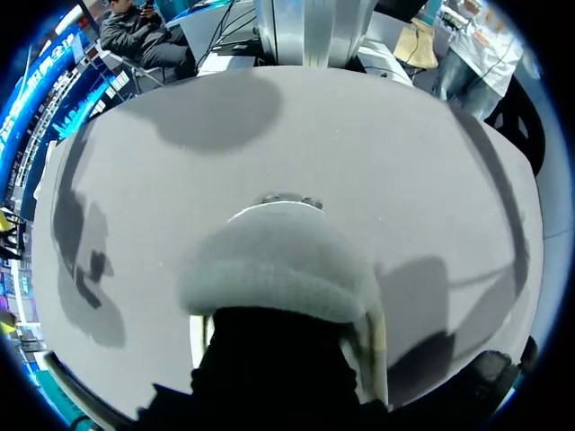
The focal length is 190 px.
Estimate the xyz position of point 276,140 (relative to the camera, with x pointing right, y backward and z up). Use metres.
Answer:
(-0.005, -0.170, 0.070)

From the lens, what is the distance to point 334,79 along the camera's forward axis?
0.627 ft

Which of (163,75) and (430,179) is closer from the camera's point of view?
(430,179)

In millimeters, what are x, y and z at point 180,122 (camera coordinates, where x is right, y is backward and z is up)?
(-120, -184, 110)

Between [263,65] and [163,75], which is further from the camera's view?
[163,75]

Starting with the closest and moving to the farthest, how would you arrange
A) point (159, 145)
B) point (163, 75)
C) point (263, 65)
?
point (159, 145), point (263, 65), point (163, 75)

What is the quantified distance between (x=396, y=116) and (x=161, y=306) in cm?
32.5

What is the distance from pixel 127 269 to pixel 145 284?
31 millimetres

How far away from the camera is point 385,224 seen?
0.480 feet

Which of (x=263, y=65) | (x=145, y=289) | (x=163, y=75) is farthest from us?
(x=163, y=75)

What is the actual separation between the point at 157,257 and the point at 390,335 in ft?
0.73

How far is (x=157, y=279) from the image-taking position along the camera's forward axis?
0.469ft

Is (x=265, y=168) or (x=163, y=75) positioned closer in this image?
(x=265, y=168)

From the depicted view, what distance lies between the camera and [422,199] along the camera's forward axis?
5.90 inches

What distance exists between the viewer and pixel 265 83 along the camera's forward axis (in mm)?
192

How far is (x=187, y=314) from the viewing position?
134 millimetres

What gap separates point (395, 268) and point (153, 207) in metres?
0.23

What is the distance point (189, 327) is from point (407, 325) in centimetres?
19.6

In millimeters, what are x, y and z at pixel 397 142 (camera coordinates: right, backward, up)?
(125, -166, 78)

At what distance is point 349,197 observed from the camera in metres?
0.15

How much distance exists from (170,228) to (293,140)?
14.1cm

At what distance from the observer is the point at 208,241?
0.15 m

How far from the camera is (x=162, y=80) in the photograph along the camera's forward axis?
111.9cm
